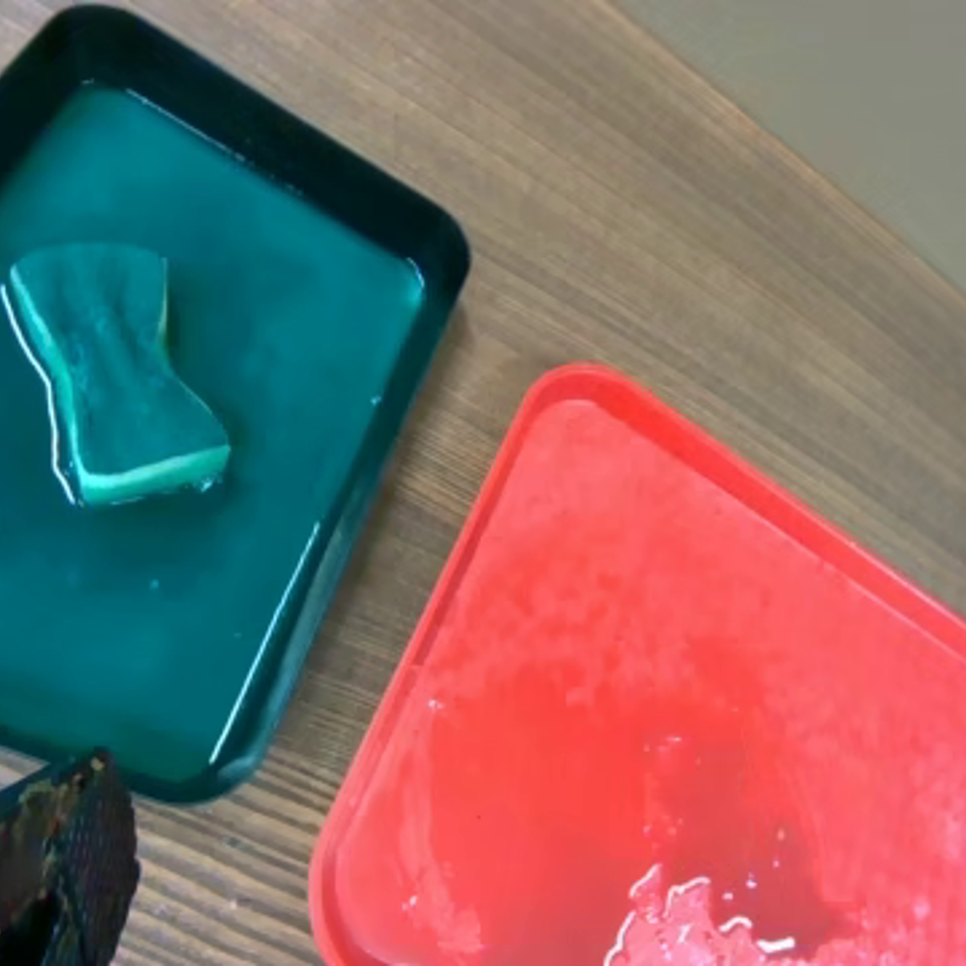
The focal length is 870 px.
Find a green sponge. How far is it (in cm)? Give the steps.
Position in the image: (140, 438)
Edges: (83, 246), (154, 491)
Size in pixels = √((154 - 83)² + (491 - 246)²) = 255 px
Actual size ≈ 9.4 cm
Depth = focal length × actual size / size in pixels = 870 × 9.4 / 255 = 32.1 cm
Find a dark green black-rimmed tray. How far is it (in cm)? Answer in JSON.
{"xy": [68, 629], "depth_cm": 30.7}
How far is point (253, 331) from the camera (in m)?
0.372
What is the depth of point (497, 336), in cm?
44.0
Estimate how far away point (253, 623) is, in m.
0.338
